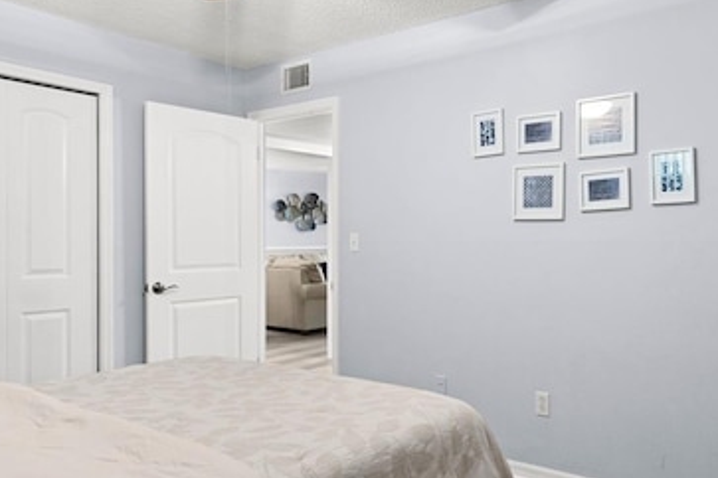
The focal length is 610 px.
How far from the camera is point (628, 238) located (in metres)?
2.53

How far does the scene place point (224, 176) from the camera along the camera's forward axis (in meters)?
4.00

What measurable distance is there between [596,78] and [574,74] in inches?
4.3

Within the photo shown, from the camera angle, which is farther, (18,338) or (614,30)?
(18,338)

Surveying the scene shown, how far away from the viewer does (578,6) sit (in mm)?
2705

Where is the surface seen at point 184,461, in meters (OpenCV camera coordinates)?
(-0.35, 0.46, 1.31)

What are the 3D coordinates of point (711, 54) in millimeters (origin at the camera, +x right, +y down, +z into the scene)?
(1427, -750, 2312)

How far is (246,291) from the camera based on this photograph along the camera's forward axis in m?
4.06

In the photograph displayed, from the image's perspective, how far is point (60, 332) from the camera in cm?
347

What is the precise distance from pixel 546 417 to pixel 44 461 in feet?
7.04

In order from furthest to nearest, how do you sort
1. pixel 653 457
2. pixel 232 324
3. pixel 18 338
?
1. pixel 232 324
2. pixel 18 338
3. pixel 653 457

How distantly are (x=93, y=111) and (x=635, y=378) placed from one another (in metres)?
3.15

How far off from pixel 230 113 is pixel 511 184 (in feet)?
7.26

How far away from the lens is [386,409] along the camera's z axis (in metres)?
1.72

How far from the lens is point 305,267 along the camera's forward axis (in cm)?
736

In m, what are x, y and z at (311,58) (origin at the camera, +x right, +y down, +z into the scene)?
(-0.27, -1.12, 3.90)

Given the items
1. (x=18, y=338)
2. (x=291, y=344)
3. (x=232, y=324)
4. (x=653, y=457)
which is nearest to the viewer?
(x=653, y=457)

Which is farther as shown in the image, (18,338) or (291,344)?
(291,344)

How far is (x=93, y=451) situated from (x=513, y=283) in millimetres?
2030

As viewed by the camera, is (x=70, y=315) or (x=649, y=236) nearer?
(x=649, y=236)

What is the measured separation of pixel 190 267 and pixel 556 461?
2.37 m

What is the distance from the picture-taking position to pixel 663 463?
241cm

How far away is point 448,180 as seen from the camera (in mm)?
3199
